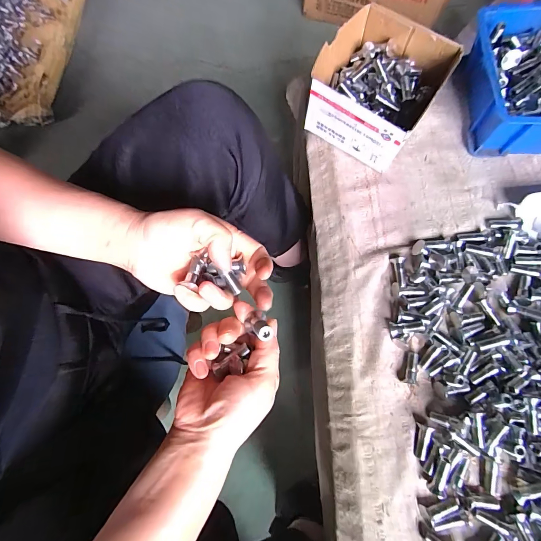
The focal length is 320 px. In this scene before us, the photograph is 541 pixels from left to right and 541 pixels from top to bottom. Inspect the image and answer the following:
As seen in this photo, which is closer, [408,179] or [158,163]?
[158,163]

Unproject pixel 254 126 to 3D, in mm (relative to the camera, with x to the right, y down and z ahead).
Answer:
(-17, -157, 346)

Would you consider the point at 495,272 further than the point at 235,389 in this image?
Yes

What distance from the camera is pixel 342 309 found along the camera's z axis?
376 mm

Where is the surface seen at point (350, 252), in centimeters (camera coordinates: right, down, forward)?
(9.9, -2.2, 39.7)

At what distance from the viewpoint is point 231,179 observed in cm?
34.2

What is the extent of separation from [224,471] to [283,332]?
0.470 meters

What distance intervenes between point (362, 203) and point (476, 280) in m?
0.163

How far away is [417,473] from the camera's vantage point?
1.094 feet

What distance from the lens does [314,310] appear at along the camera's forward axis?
0.549 m

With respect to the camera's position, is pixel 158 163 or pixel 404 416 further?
pixel 404 416

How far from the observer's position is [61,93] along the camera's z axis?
2.755ft

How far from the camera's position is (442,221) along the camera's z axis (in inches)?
16.05

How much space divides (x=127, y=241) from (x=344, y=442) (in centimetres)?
31.3

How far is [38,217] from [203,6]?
1.073m

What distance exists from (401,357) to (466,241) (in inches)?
6.63

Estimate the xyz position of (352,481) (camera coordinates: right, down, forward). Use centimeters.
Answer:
(8.8, 22.5, 34.1)

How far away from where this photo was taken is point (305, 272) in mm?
633

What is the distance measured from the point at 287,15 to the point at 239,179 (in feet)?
2.963

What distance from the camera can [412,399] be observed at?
0.353 meters

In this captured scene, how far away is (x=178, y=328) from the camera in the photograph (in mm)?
505

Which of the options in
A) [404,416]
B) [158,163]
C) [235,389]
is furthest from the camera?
[404,416]

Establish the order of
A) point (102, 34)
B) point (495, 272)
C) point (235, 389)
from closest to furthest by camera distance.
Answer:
point (235, 389), point (495, 272), point (102, 34)
